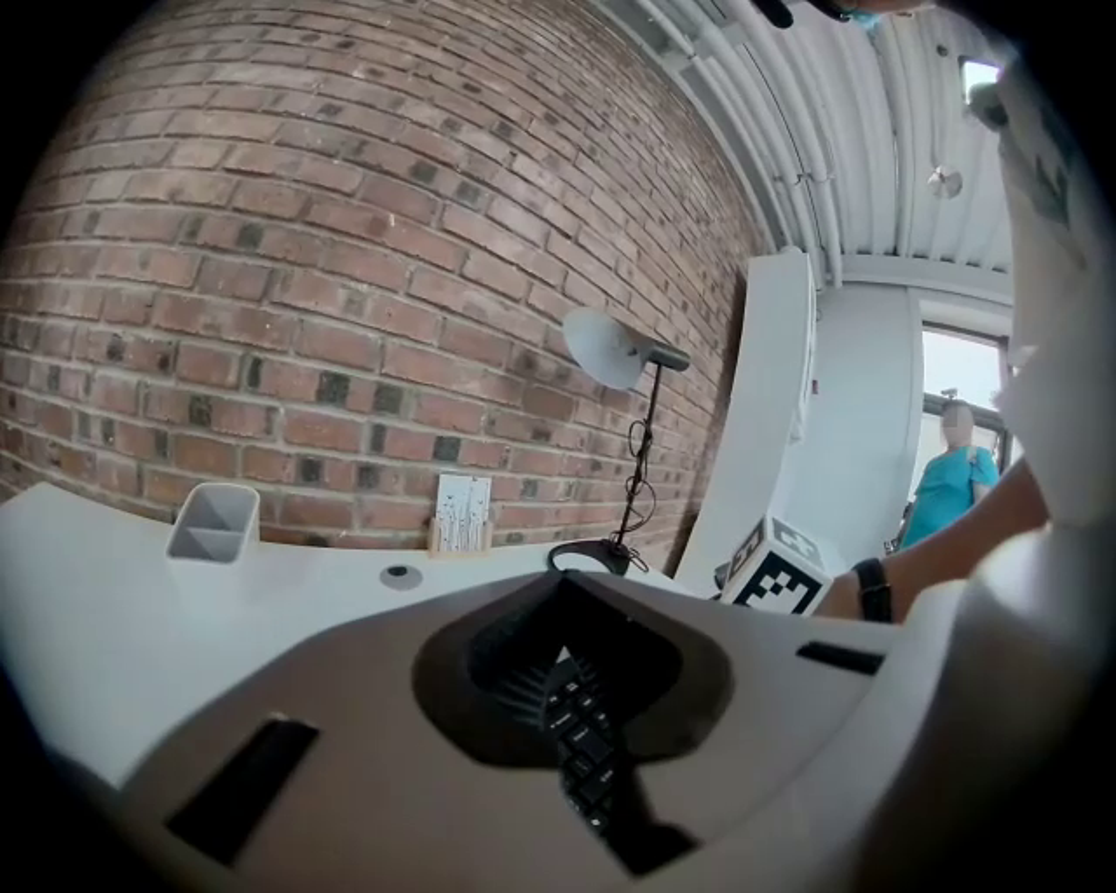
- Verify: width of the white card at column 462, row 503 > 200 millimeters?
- no
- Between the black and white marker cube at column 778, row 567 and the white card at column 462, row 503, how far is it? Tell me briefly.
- The distance is about 423 millimeters.
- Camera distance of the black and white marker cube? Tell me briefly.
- 148 millimeters, roughly.
